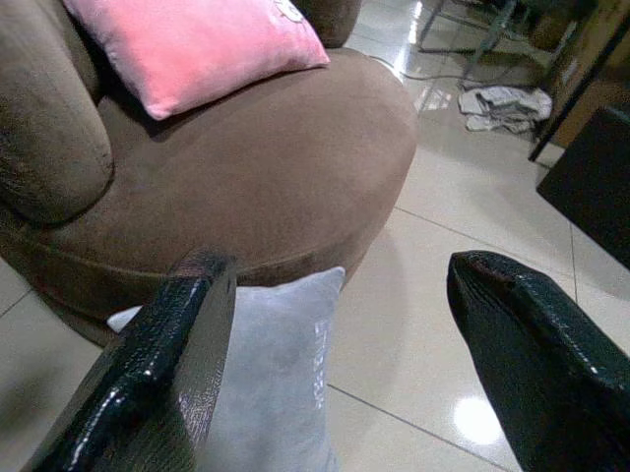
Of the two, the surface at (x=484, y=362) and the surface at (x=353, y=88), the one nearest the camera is the surface at (x=484, y=362).
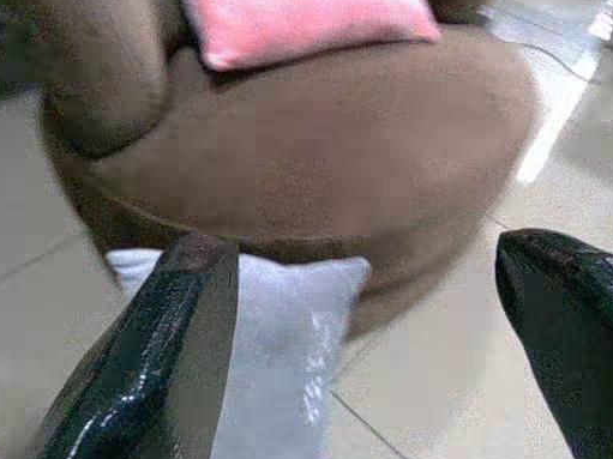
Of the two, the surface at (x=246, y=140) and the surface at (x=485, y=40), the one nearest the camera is the surface at (x=246, y=140).
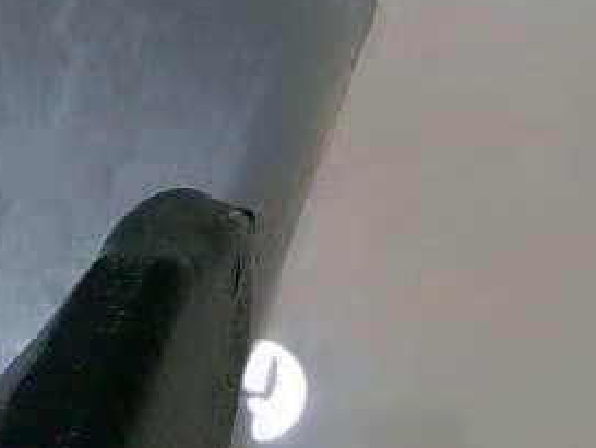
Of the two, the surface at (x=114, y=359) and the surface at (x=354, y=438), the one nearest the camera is the surface at (x=114, y=359).
